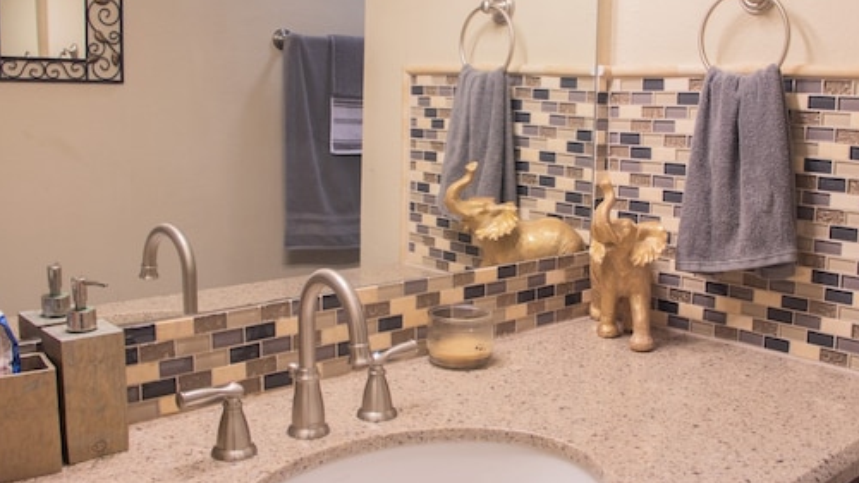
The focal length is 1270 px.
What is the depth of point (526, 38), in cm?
188.8
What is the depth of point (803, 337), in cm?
172.1
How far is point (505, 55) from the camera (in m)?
1.868
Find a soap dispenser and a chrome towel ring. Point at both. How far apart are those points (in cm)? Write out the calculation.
Soap dispenser: at (88, 379), depth ≈ 132.1 cm
Chrome towel ring: at (753, 4), depth ≈ 173.3 cm
Offset across the image ≈ 89.4 cm
Depth offset = 173.3 - 132.1 = 41.2 cm
Distance = √(offset across the image² + depth offset²) = √(89.4² + 41.2²) = 98.4 cm
